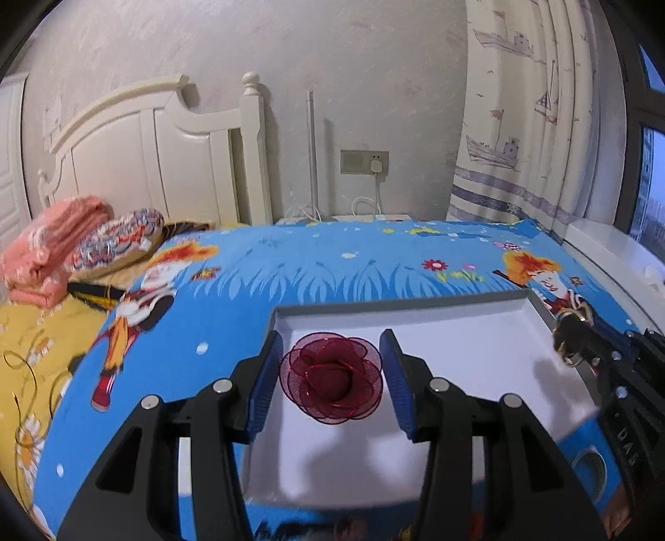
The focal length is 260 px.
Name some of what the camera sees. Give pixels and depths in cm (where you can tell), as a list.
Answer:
- dark red mesh flower (333,377)
- thin gold chain (572,360)
- blue cartoon bedsheet (333,266): 35.3 cm
- shallow white tray (395,302): 23.6 cm

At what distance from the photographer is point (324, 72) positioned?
0.677 meters

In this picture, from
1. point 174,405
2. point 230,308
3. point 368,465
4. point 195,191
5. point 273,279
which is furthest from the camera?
point 195,191

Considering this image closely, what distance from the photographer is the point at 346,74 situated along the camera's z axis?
684mm

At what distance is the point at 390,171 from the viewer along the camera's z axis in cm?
87.6

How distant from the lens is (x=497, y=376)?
18.2cm

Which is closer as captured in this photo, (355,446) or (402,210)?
(355,446)

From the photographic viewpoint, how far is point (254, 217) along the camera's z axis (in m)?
0.903

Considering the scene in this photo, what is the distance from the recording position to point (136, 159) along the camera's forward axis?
29.29 inches

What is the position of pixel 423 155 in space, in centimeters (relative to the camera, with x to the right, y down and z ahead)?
(34.1, -44.2, 84.0)

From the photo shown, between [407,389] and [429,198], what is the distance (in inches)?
38.88

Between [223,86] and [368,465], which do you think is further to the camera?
[223,86]

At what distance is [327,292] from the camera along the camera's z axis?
11.92 inches

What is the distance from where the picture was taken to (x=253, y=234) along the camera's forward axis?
1.406 feet

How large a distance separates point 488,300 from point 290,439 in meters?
0.234

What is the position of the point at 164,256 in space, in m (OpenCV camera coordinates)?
(-0.295, -0.032, 0.384)

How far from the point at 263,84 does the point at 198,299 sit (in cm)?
79.8

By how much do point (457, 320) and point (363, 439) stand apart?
160 millimetres
